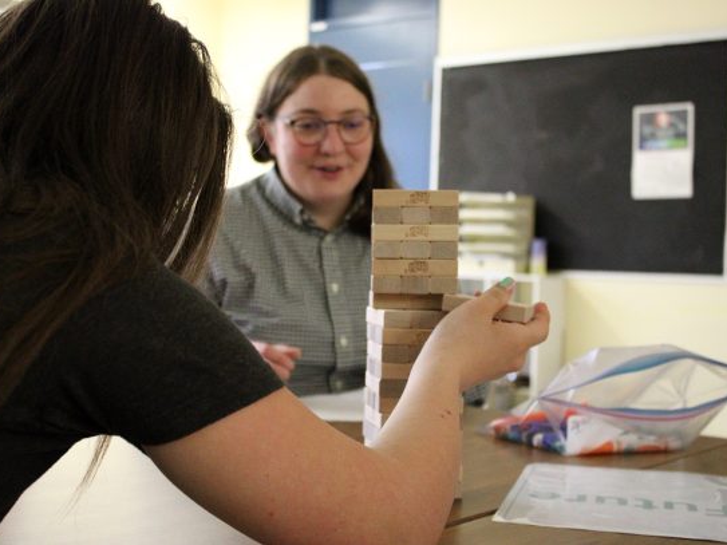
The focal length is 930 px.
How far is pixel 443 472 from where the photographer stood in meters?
0.81

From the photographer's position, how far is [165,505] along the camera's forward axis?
3.43ft

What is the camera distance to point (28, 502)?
41.1 inches

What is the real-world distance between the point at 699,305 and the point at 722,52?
103cm

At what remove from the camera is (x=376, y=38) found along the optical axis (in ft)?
16.1

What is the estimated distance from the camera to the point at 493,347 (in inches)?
39.4

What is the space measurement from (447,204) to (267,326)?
37.5 inches

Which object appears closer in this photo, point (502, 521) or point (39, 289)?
point (39, 289)

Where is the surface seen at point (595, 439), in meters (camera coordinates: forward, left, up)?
(1.39, -0.34, -0.25)

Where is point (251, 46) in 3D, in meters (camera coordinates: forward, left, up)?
(5.36, 0.65, 1.30)

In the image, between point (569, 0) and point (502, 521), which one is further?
point (569, 0)

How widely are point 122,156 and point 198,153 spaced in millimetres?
86

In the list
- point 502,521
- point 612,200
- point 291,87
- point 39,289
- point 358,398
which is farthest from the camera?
point 612,200

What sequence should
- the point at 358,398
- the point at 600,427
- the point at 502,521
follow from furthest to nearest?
the point at 358,398 → the point at 600,427 → the point at 502,521

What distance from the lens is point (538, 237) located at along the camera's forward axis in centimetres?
424

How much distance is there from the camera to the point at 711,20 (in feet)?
12.6

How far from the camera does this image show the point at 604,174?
4.07 meters

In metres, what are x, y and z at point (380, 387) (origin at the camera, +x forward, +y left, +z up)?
(1.11, -0.02, -0.14)

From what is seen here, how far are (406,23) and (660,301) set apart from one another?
1.91 metres

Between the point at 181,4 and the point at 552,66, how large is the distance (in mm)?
2240

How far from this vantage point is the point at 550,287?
405 cm

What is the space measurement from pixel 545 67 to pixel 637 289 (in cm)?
108
